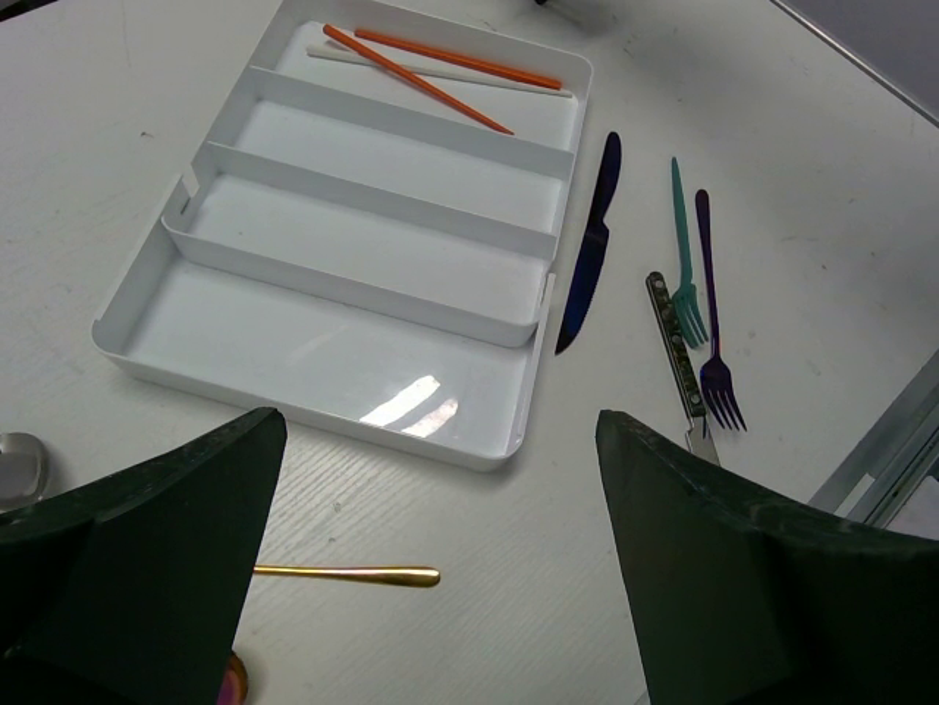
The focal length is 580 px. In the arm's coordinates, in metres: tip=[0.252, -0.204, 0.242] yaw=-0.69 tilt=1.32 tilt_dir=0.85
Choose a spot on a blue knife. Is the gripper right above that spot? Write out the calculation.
Blue knife: at (592, 256)
Where the gripper would land: (405, 539)
Gap right in the image ≈ 0.135 m
Gap up in the image ≈ 0.212 m
Image right, in the arm's axes = (cos(yaw), sin(yaw)) = (cos(-0.69), sin(-0.69)) = (0.771, -0.637)
Image up, in the arm's axes = (-sin(yaw), cos(yaw)) = (0.637, 0.771)
Move = gap right * image right + gap up * image up = 0.135 * (0.771, -0.637) + 0.212 * (0.637, 0.771) = (0.239, 0.077) m
Goal = tip + move = (0.252, -0.204) + (0.239, 0.077) = (0.491, -0.127) m
Length of the move = sqrt(0.239^2 + 0.077^2) = 0.251 m
Lined up (within 0.02 m)? 0.251 >= 0.02, so no
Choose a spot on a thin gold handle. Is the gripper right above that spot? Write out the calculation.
Thin gold handle: at (402, 576)
Where the gripper would land: (405, 539)
Gap right in the image ≈ -0.001 m
Gap up in the image ≈ -0.021 m
Image right, in the arm's axes = (cos(yaw), sin(yaw)) = (cos(-0.69), sin(-0.69)) = (0.771, -0.637)
Image up, in the arm's axes = (-sin(yaw), cos(yaw)) = (0.637, 0.771)
Move = gap right * image right + gap up * image up = -0.001 * (0.771, -0.637) + (-0.021) * (0.637, 0.771) = (-0.014, -0.016) m
Goal = tip + move = (0.252, -0.204) + (-0.014, -0.016) = (0.238, -0.220) m
Length of the move = sqrt((-0.014)^2 + (-0.016)^2) = 0.021 m
Lined up (within 0.02 m)? 0.021 >= 0.02, so no
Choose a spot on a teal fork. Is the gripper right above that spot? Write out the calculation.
Teal fork: at (685, 294)
Where the gripper would land: (405, 539)
Gap right in the image ≈ 0.206 m
Gap up in the image ≈ 0.183 m
Image right, in the arm's axes = (cos(yaw), sin(yaw)) = (cos(-0.69), sin(-0.69)) = (0.771, -0.637)
Image up, in the arm's axes = (-sin(yaw), cos(yaw)) = (0.637, 0.771)
Move = gap right * image right + gap up * image up = 0.206 * (0.771, -0.637) + 0.183 * (0.637, 0.771) = (0.275, 0.010) m
Goal = tip + move = (0.252, -0.204) + (0.275, 0.010) = (0.527, -0.194) m
Length of the move = sqrt(0.275^2 + 0.010^2) = 0.275 m
Lined up (within 0.02 m)? 0.275 >= 0.02, so no
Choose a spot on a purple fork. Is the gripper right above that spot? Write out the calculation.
Purple fork: at (715, 373)
Where the gripper would land: (405, 539)
Gap right in the image ≈ 0.221 m
Gap up in the image ≈ 0.120 m
Image right, in the arm's axes = (cos(yaw), sin(yaw)) = (cos(-0.69), sin(-0.69)) = (0.771, -0.637)
Image up, in the arm's axes = (-sin(yaw), cos(yaw)) = (0.637, 0.771)
Move = gap right * image right + gap up * image up = 0.221 * (0.771, -0.637) + 0.120 * (0.637, 0.771) = (0.247, -0.048) m
Goal = tip + move = (0.252, -0.204) + (0.247, -0.048) = (0.499, -0.252) m
Length of the move = sqrt(0.247^2 + (-0.048)^2) = 0.252 m
Lined up (within 0.02 m)? 0.252 >= 0.02, so no
